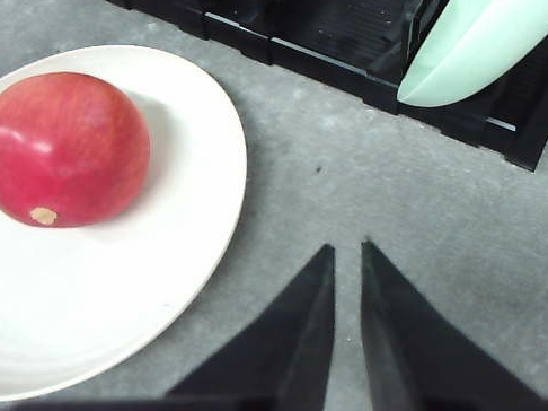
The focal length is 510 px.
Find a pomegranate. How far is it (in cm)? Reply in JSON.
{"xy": [62, 137], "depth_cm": 22.6}
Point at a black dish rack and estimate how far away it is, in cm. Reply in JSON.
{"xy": [320, 3], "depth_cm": 35.7}
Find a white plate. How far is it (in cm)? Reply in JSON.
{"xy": [74, 298], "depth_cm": 26.3}
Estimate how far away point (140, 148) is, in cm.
26.0
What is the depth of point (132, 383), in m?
0.242
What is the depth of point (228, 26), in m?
0.331
